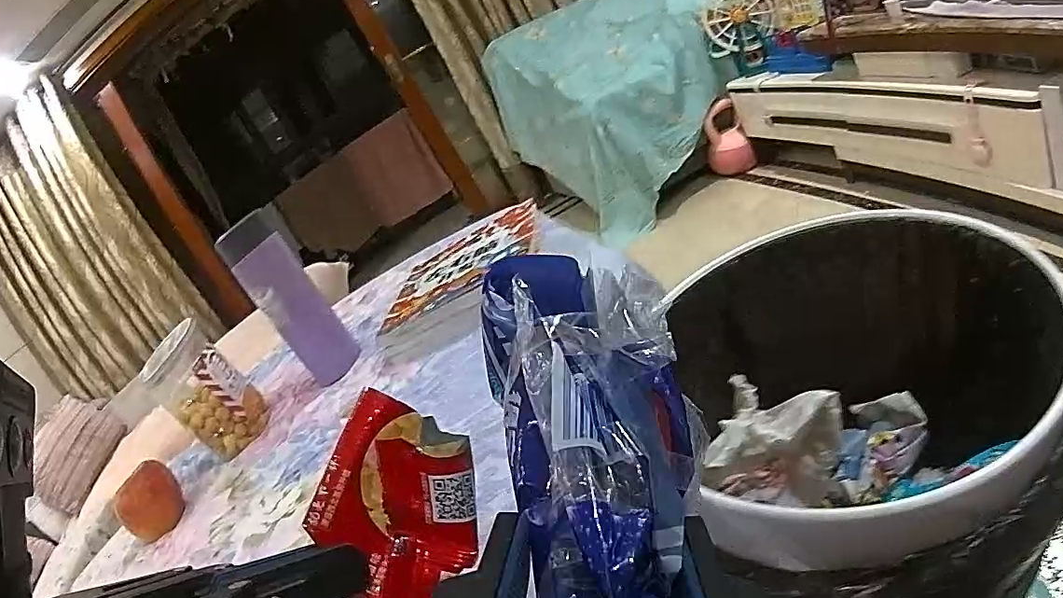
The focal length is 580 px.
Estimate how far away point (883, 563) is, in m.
0.145
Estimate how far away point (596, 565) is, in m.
0.100
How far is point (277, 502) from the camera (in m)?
0.393
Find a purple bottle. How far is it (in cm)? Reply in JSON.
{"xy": [257, 253], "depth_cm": 48.1}
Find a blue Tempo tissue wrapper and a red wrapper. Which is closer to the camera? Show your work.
Blue Tempo tissue wrapper: at (579, 354), depth ≈ 12.3 cm
Red wrapper: at (393, 497), depth ≈ 18.1 cm
Comparison: 12.3 < 18.1
Closer to the camera: blue Tempo tissue wrapper
